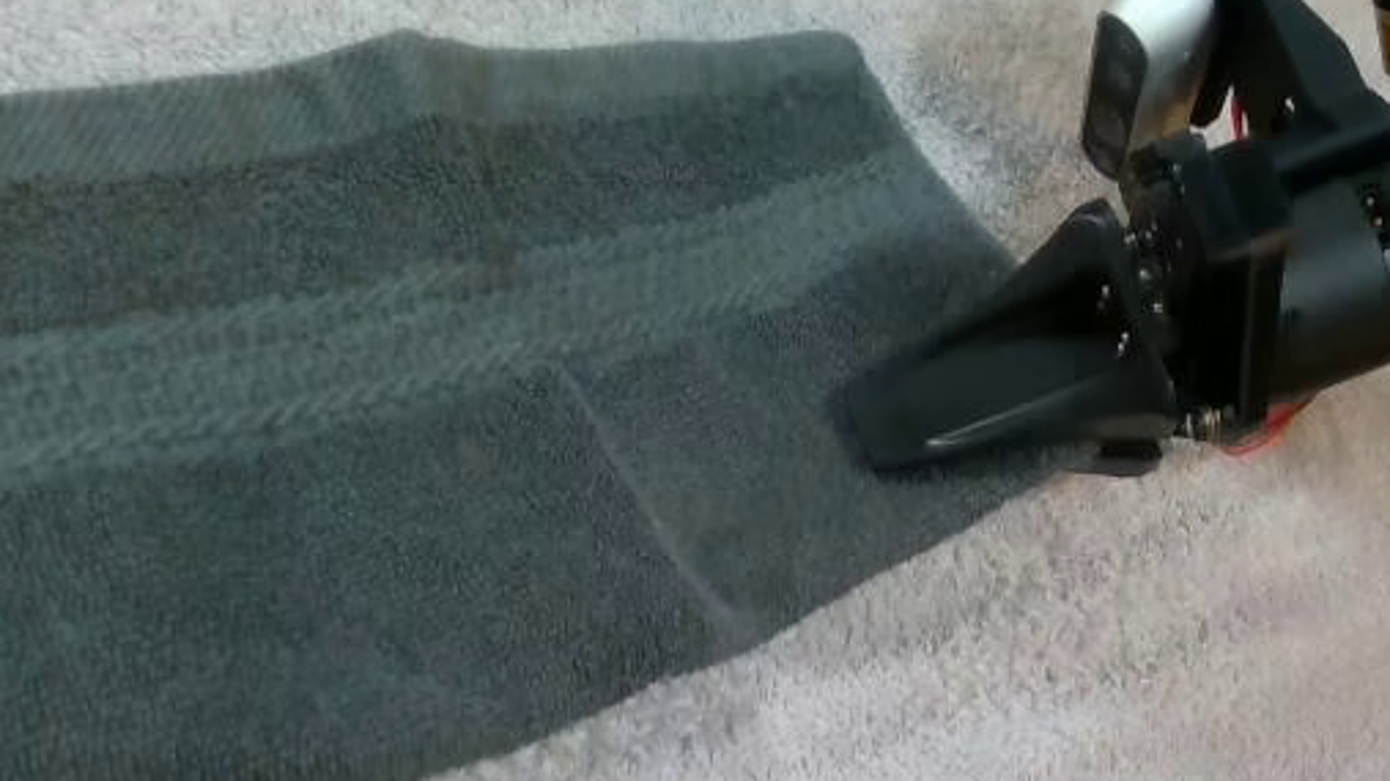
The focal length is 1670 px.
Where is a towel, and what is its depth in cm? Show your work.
Location: (393, 552)
Opposite edges: (299, 62), (541, 735)
Span in the image = √((541 - 299)² + (735 - 62)²) = 715 px
Actual span ≈ 14.4 cm
Depth = focal length · actual span / span in the image = 1670 · 14.4 / 715 = 33.6 cm
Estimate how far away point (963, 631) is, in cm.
40.3
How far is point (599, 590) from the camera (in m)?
0.34
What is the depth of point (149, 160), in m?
0.31
